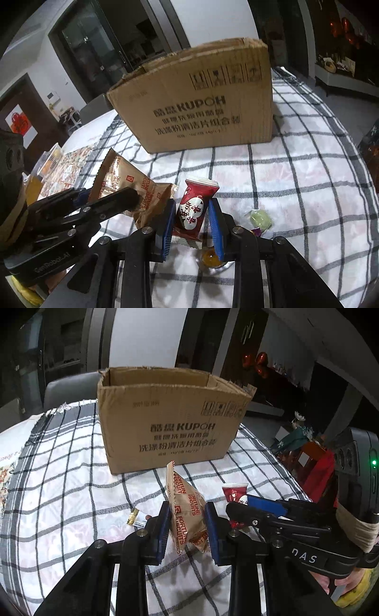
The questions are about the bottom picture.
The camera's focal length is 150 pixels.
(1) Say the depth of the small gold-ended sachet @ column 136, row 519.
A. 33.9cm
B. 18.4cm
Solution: B
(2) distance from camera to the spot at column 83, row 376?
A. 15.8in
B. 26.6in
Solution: A
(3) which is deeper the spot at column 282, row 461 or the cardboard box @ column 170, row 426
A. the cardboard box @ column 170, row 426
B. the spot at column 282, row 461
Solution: B
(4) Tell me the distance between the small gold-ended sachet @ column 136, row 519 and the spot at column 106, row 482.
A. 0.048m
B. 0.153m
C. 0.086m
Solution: C
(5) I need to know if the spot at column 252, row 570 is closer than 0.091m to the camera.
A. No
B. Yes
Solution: B
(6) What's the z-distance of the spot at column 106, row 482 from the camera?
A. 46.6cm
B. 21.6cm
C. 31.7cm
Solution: B
